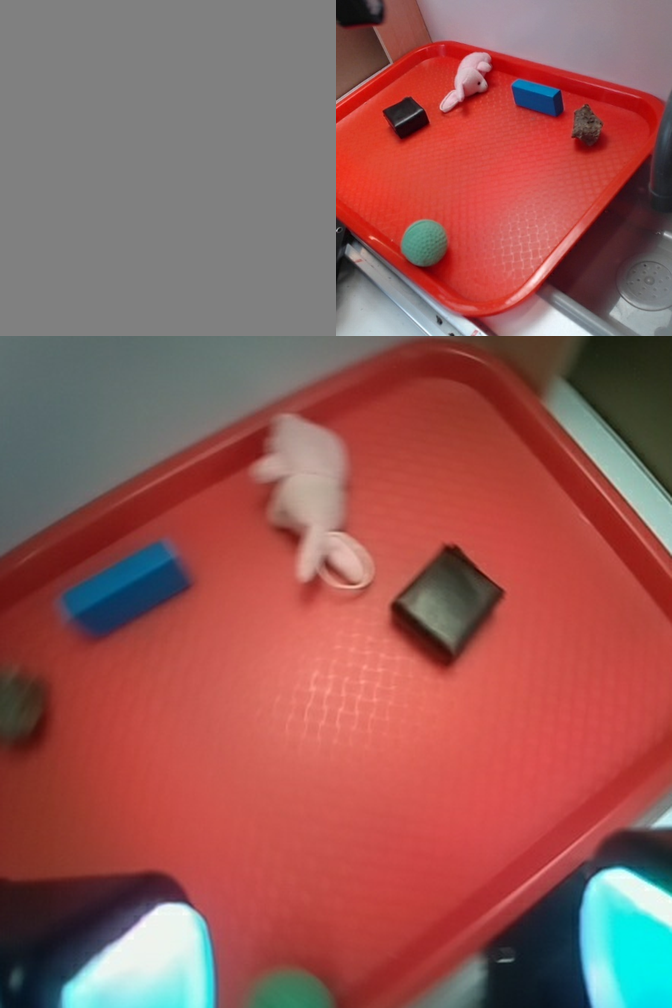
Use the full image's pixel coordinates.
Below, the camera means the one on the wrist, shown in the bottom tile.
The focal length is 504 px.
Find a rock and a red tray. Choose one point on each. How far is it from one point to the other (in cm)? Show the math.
Rock: pixel (10, 709), depth ≈ 25.3 cm
Red tray: pixel (671, 620), depth ≈ 30.9 cm
Difference in the image plane ≈ 38.1 cm
Depth difference = 30.9 - 25.3 = 5.6 cm
Distance = sqrt(difference in the image plane^2 + depth difference^2) = sqrt(38.1^2 + 5.6^2) = 38.5 cm
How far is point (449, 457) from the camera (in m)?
0.31
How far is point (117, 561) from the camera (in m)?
0.29
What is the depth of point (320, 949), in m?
0.26
